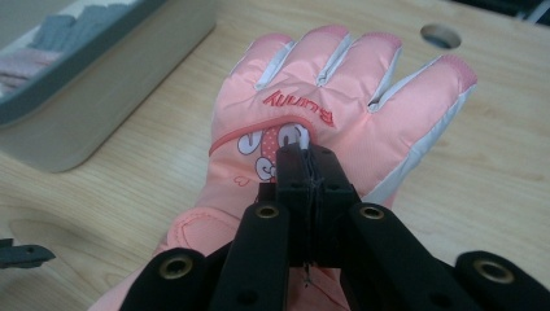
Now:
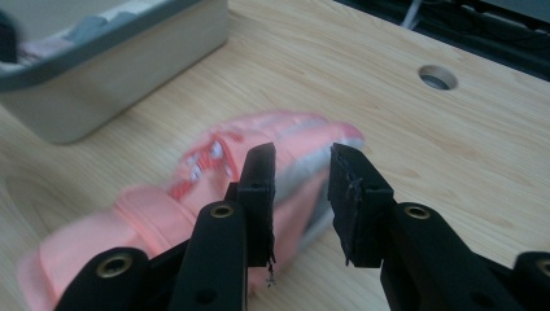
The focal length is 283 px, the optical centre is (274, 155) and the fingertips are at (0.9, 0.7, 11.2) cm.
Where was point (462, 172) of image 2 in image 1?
[486, 133]
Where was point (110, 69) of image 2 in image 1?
[105, 78]
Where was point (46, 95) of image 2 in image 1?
[40, 121]
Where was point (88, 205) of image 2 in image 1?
[114, 235]
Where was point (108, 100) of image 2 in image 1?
[106, 113]
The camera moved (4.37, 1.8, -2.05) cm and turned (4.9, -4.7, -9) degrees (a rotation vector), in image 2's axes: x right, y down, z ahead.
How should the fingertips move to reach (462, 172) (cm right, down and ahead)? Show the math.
Same point in image 1: (486, 133)
Lens distortion: small
Corrected for the turn = (486, 133) rotated by (-4.9, 4.7, 9) degrees = (524, 194)
Shift in x = 524 - 462 = 62 px
Pixels from centre = 524 - 274 = 250 px
Depth = (focal length × move right - pixels from centre × move ahead) / shift = (283 × 4.37 - 250 × (-2.05)) / 62 = (1236.71 - (-512.5)) / 62 = 1749.21 / 62 = 28.2 cm
Right of the camera ≈ 18.9 cm
Down from the camera ≈ 1.8 cm
From the fingertips = (right, down, depth) - fingertips = (18.9, 1.8, 28.2) - (0.9, 0.7, 11.2) = (18.0, 1.1, 17.0) cm
Is that point where the fingertips would close? no
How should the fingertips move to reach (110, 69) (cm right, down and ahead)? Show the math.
Same point in image 1: (105, 78)
Lens distortion: small
Corrected for the turn = (105, 78) rotated by (-4.9, 4.7, 9) degrees = (149, 84)
Shift in x = 149 - 110 = 39 px
Pixels from centre = 149 - 274 = -125 px
Depth = (focal length × move right - pixels from centre × move ahead) / shift = (283 × 4.37 - (-125) × (-2.05)) / 39 = (1236.71 - 256.25) / 39 = 980.46 / 39 = 25.1 cm
Right of the camera = (x - centre x) × depth / focal length = (110 - 274) × 25.1 / 283 = -14.5 cm
Down from the camera = (y - centre y) × depth / focal length = (69 - 155) × 25.1 / 283 = -7.6 cm
From the fingertips = (right, down, depth) - fingertips = (-14.5, -7.6, 25.1) - (0.9, 0.7, 11.2) = (-15.4, -8.3, 13.9) cm
Is that point where the fingertips would close? no
